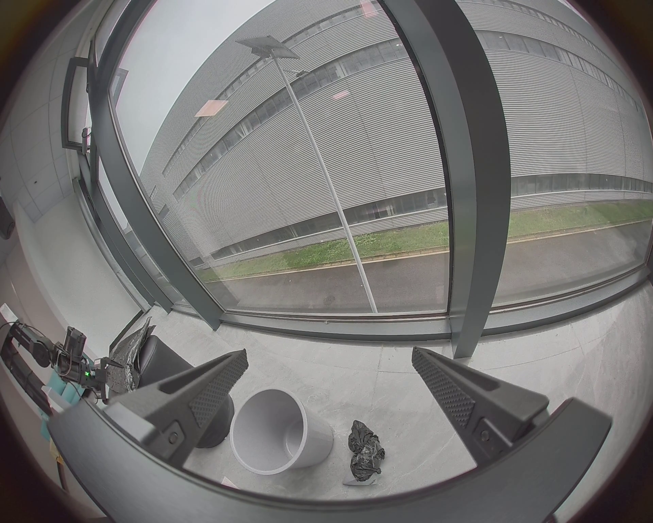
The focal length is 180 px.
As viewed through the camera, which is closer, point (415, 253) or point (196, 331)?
point (415, 253)

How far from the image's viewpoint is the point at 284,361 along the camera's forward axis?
28.58 inches

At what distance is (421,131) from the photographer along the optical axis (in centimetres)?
29.9

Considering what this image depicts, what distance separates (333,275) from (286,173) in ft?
1.223

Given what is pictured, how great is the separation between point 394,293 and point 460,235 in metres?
0.317

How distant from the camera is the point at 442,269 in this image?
0.477 meters

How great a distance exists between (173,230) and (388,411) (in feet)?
4.380

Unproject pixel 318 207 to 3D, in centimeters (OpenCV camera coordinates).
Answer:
(-2.3, -15.8, 49.5)

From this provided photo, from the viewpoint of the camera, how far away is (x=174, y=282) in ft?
2.934

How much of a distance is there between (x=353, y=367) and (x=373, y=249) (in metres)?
0.441

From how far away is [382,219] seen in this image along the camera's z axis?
1.497ft

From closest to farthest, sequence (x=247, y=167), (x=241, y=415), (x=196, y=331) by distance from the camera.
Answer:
1. (x=241, y=415)
2. (x=247, y=167)
3. (x=196, y=331)

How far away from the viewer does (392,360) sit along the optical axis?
1.852 feet

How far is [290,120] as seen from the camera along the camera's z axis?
1.205ft

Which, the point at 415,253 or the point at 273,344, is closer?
the point at 415,253

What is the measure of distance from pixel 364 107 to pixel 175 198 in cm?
90.7

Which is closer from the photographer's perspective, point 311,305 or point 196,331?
point 311,305

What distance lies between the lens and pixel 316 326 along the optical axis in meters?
0.775

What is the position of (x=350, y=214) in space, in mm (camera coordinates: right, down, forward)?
(67, -133, 477)

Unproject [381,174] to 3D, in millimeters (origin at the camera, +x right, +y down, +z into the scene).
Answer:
(132, -210, 388)

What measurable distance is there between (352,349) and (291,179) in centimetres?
64.6

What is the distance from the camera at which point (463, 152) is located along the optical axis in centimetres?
20.5

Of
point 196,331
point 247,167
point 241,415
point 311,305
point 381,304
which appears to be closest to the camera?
point 241,415
